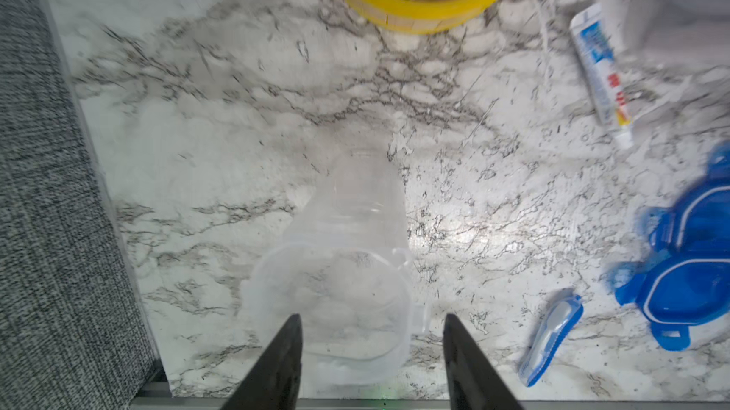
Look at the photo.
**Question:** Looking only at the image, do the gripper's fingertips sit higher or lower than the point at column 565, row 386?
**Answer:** higher

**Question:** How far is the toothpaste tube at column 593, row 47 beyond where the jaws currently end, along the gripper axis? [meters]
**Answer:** 0.159 m

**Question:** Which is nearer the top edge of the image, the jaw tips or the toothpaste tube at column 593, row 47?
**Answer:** the toothpaste tube at column 593, row 47

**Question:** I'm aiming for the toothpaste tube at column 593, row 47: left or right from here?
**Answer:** right

